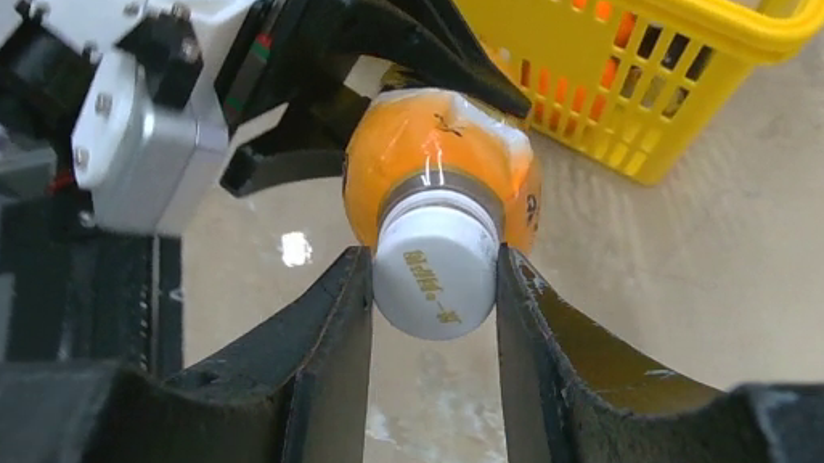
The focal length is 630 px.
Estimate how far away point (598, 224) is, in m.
0.510
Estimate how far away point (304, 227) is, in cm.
52.6
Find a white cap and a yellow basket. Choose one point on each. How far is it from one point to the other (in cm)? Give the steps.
White cap: pixel (434, 267), depth ~ 14.6 cm
Yellow basket: pixel (545, 2), depth ~ 38.1 cm
Gap across the image ~ 14.4 cm
Depth gap = 38.1 - 14.6 = 23.5 cm
Total distance = sqrt(gap across the image**2 + depth gap**2) = sqrt(14.4**2 + 23.5**2) = 27.6 cm
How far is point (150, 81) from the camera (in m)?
0.164
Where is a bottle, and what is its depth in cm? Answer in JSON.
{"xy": [440, 179], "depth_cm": 16.0}
